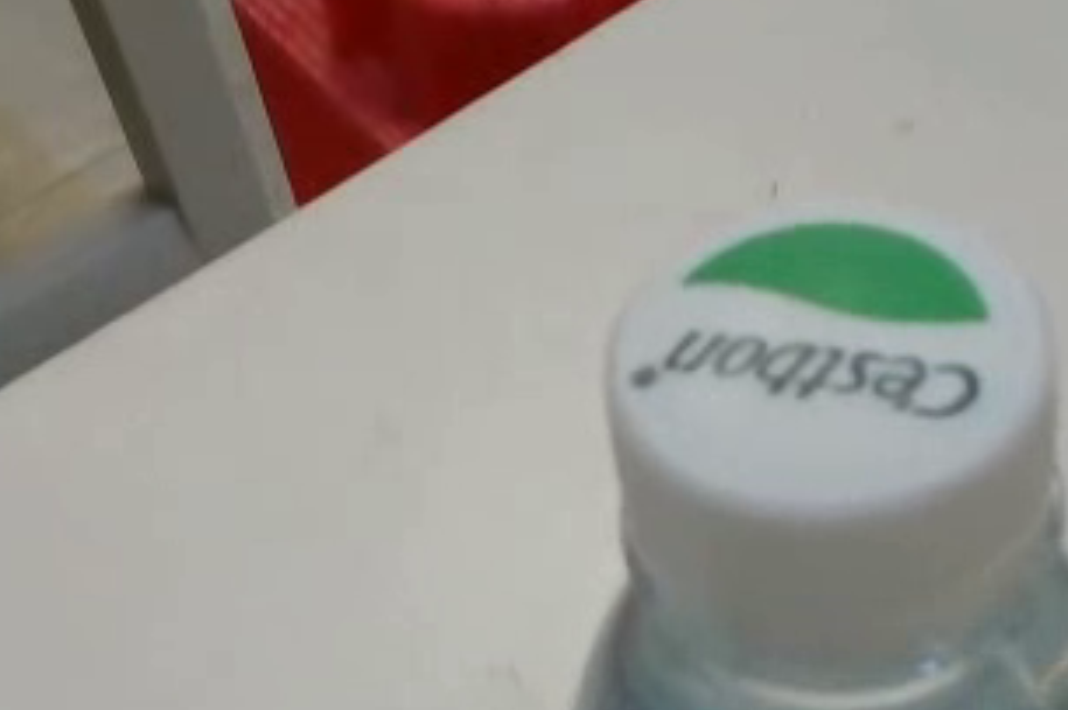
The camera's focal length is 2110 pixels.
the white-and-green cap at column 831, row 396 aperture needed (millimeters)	31
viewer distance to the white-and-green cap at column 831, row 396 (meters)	0.15
